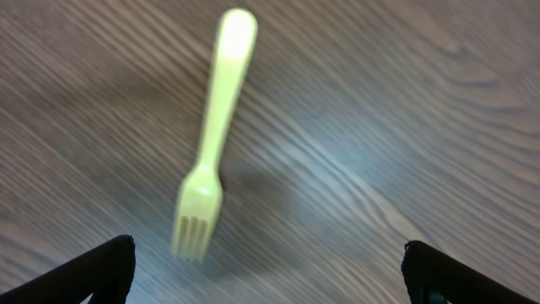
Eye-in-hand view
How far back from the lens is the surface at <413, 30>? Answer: 194 mm from the camera.
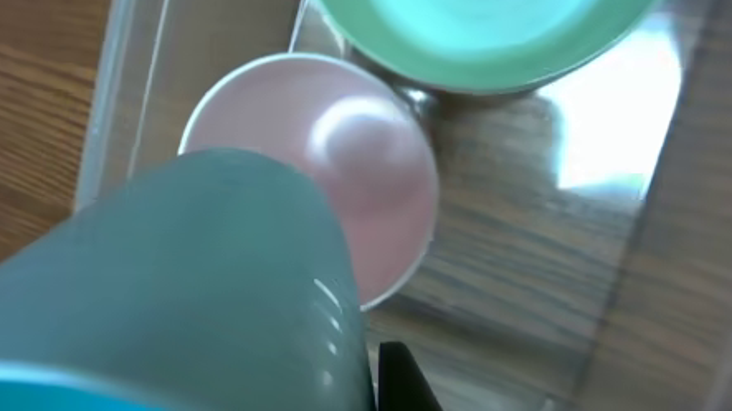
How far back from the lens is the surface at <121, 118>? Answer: 155 mm from the camera.
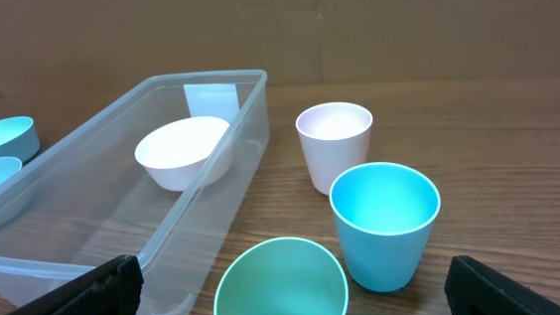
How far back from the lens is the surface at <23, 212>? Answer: 297 mm from the camera.
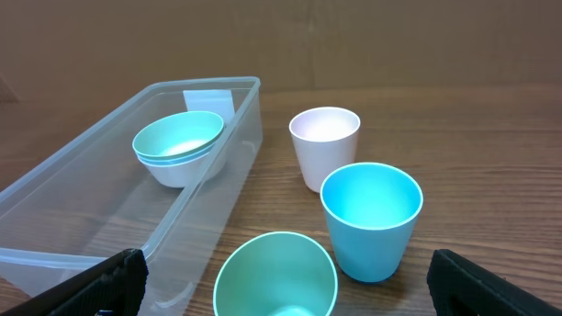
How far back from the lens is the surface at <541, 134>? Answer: 395 mm from the camera.
